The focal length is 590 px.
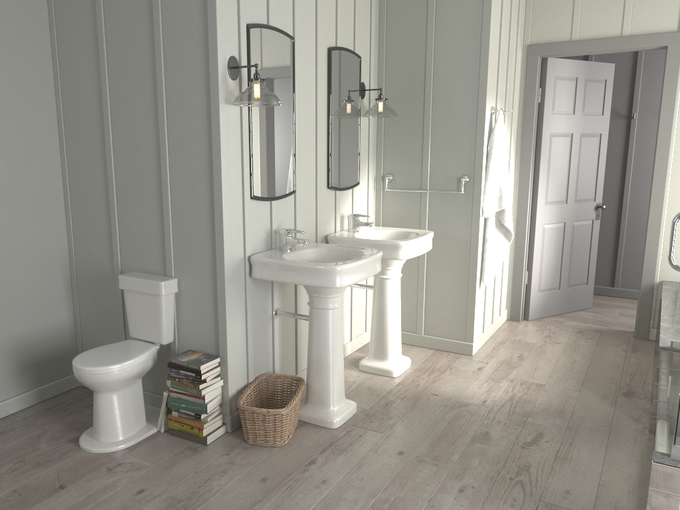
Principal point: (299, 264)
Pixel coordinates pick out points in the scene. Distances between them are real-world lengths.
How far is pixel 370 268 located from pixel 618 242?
3725mm

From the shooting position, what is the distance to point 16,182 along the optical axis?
10.3 ft

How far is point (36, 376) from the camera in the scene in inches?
133

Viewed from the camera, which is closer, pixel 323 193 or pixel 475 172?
pixel 323 193

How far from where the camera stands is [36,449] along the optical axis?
286 centimetres

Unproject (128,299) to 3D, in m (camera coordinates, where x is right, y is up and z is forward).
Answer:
(-0.90, -0.19, 3.10)

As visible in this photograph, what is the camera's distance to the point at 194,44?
2.73m

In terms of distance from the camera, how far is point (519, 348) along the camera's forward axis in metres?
4.24

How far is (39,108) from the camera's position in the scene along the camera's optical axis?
322 cm

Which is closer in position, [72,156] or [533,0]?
[72,156]

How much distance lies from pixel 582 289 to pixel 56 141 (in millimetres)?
4379

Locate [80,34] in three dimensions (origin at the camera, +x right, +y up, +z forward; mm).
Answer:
(-1161, 1218, 3116)

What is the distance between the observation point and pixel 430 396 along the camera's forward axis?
3.44 metres

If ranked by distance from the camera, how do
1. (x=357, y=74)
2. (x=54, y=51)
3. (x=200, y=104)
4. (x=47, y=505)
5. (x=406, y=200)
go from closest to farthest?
1. (x=47, y=505)
2. (x=200, y=104)
3. (x=54, y=51)
4. (x=357, y=74)
5. (x=406, y=200)

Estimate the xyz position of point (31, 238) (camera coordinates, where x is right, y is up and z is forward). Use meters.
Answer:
(-1.48, 0.14, 3.26)

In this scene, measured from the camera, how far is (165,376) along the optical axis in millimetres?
3221

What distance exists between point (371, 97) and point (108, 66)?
1787mm

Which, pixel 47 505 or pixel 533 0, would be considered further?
pixel 533 0

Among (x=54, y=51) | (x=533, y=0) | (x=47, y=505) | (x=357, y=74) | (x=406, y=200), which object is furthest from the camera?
(x=533, y=0)

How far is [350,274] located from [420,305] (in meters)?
1.58

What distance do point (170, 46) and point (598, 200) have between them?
12.9 feet

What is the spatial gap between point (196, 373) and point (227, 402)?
0.89 feet

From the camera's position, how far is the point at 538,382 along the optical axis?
143 inches
